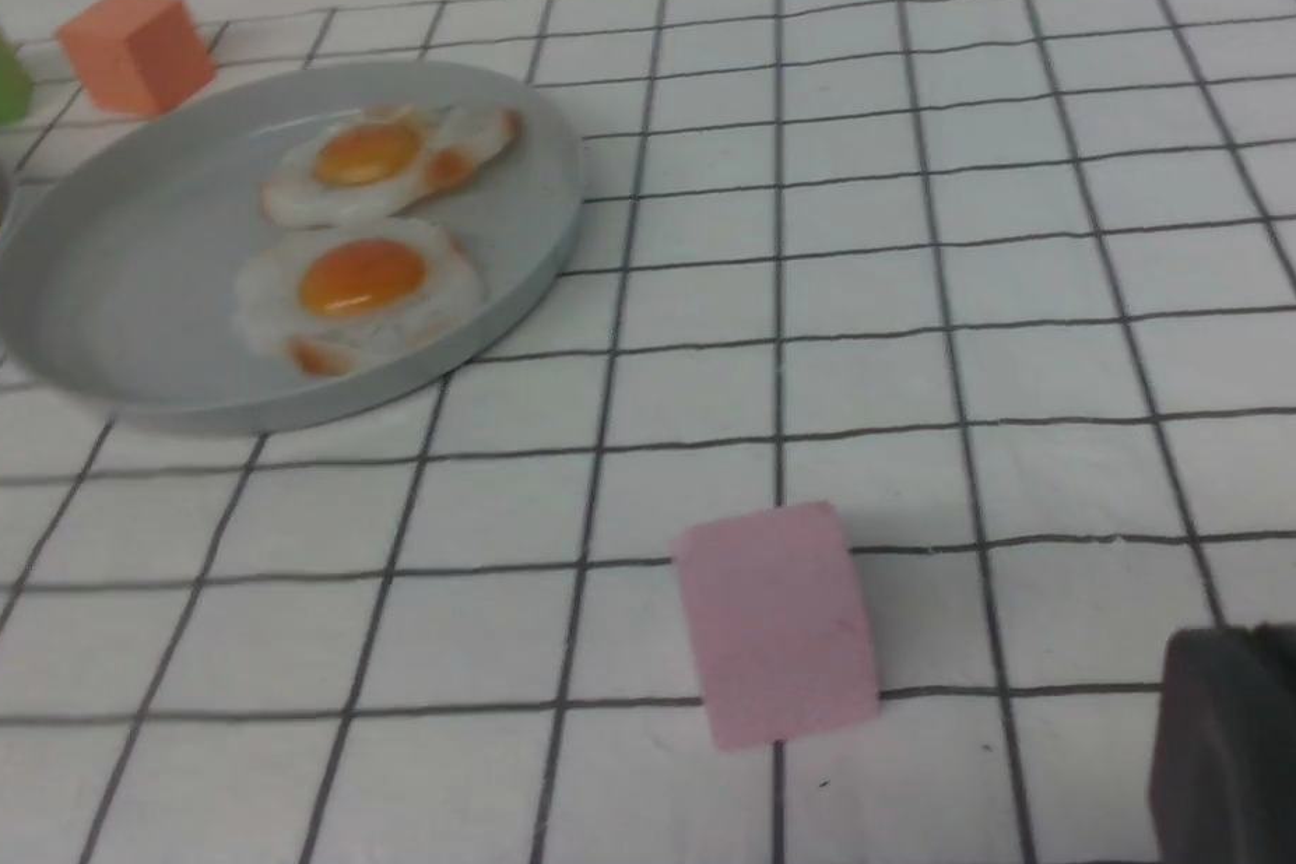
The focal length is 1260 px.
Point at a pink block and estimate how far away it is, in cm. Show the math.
Pixel: (771, 592)
Edge pixels: (754, 513), (801, 735)
Size in the image = sqrt((801 - 754)^2 + (735 - 513)^2) = 227 px
Real size ≈ 4.7 cm
Distance from the camera = focal length * real size / size in the image = 1260 * 4.7 / 227 = 26.1 cm
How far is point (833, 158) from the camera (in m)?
0.426
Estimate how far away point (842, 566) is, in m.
0.253
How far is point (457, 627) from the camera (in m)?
0.298
